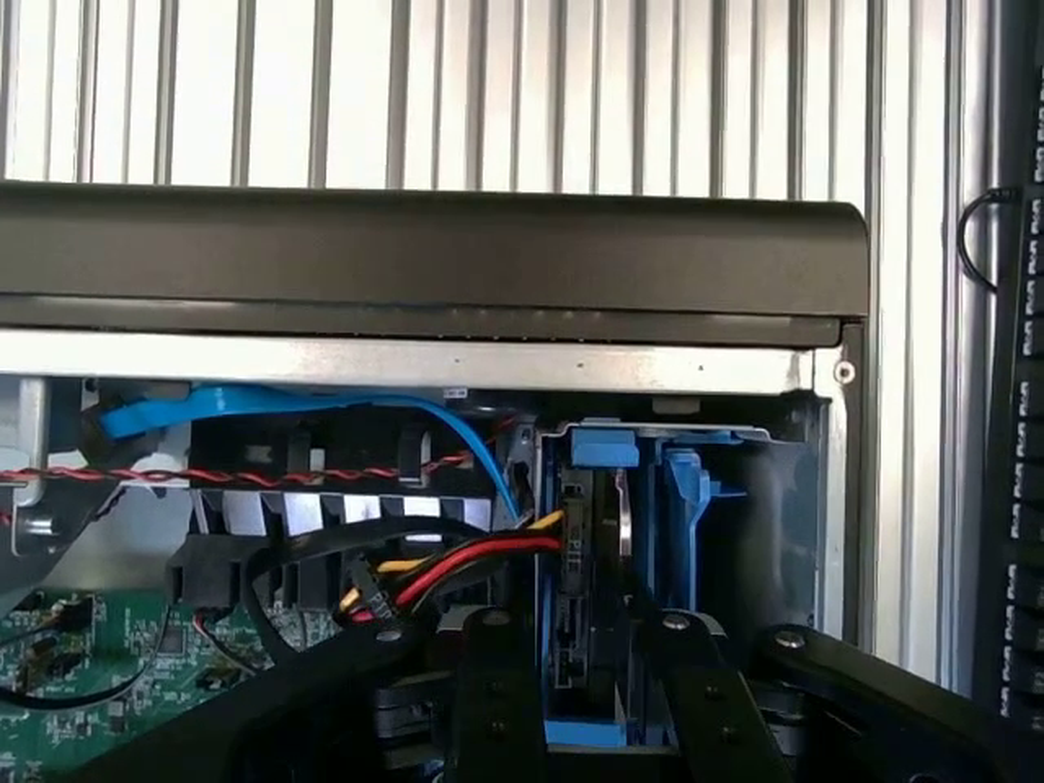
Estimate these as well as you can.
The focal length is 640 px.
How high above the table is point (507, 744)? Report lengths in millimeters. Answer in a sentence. Measured up from the table, point (507, 744) is at 250 mm.
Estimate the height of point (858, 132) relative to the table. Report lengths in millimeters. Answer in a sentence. Measured up from the table, point (858, 132) is at 0 mm.
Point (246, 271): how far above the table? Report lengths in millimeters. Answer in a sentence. Relative to the table, the height of point (246, 271) is 176 mm.
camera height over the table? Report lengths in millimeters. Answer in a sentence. The camera is 324 mm above the table.
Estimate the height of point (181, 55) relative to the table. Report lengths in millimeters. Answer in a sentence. Point (181, 55) is 0 mm above the table.
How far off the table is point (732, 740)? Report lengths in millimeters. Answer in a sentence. Measured up from the table, point (732, 740) is at 249 mm.
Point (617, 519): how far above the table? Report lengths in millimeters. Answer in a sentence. Measured up from the table, point (617, 519) is at 155 mm.
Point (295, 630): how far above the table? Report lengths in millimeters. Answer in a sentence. Point (295, 630) is 21 mm above the table.
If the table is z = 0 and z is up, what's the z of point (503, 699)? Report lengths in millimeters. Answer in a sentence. Point (503, 699) is 240 mm above the table.
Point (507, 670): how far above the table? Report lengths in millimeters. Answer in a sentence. Relative to the table, the height of point (507, 670) is 232 mm.
